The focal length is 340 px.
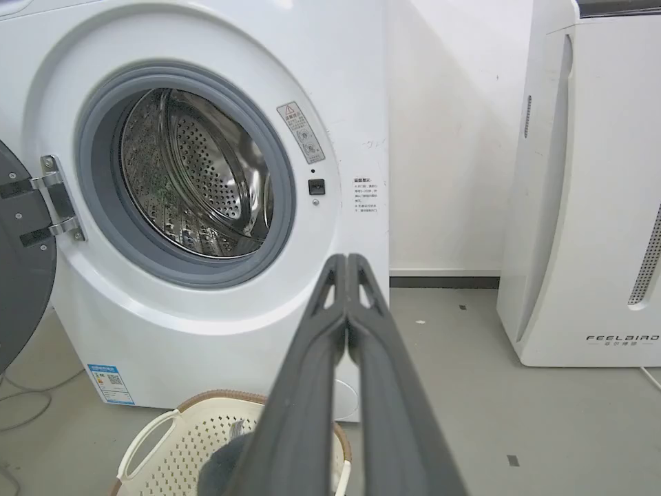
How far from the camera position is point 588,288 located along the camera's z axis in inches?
24.16

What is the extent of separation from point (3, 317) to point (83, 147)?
0.269 meters

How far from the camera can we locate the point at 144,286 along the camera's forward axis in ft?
1.923

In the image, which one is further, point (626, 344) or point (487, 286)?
point (487, 286)

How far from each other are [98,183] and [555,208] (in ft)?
2.536

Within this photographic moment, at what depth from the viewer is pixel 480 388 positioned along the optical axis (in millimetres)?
711

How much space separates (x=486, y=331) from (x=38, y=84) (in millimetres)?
1011

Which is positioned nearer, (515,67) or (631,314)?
(631,314)

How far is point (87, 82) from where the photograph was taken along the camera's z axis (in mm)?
453

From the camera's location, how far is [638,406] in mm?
623

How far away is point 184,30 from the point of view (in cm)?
40.3

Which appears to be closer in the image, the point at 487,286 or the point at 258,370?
the point at 258,370

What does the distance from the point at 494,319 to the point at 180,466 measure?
0.800 m

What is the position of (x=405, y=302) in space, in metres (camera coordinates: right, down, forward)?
(0.232, 0.164, 1.025)

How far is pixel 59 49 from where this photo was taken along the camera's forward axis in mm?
431

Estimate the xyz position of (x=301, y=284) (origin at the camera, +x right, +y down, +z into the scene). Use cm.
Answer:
(-4.5, 5.6, 53.3)

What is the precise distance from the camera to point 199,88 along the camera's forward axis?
42.6 centimetres
